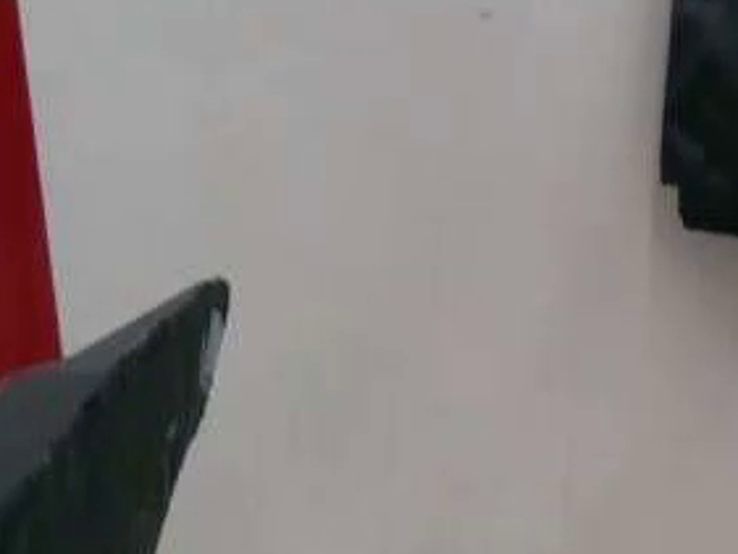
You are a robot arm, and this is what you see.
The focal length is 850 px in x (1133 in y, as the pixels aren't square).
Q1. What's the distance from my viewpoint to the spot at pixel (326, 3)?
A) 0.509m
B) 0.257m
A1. A)

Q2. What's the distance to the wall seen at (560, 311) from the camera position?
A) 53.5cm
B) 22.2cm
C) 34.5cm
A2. A)

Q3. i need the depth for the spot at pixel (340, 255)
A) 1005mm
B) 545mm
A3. B)

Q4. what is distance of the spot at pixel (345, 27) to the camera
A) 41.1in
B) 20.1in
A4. B)

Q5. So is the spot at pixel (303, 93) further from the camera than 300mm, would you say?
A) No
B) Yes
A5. B)

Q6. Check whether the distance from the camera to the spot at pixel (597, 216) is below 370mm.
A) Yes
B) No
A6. B)

